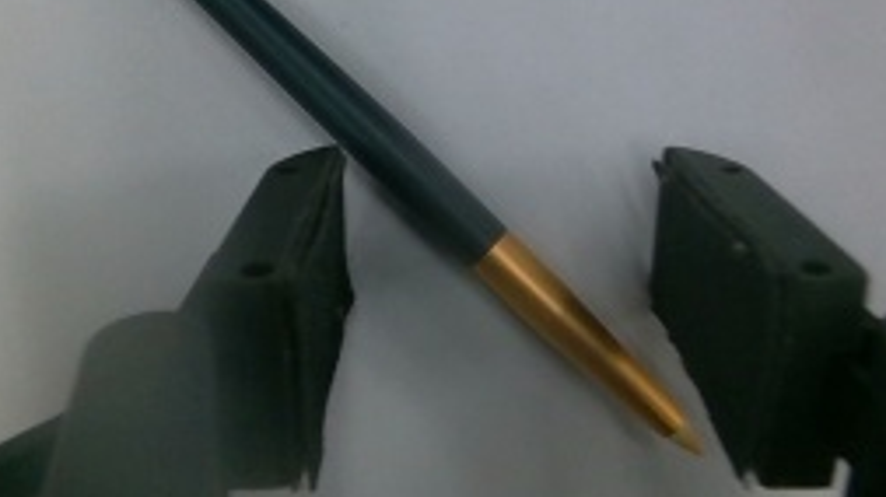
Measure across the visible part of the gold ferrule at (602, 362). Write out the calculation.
Real size ≈ 3.9 cm
Edges: (489, 249), (689, 449)
Apparent size = √((689 − 489)² + (449 − 249)²) = 283 px
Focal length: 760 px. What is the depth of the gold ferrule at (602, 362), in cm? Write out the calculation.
Distance from the camera = focal length × real size ÷ apparent size = 760 × 3.9 ÷ 283 = 10.5 cm
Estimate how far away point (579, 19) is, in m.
0.111
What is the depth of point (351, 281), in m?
0.109
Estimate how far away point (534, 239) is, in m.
0.109
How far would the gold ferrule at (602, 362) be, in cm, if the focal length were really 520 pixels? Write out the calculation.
Distance from the camera = focal length × real size ÷ apparent size = 520 × 3.9 ÷ 283 = 7.2 cm
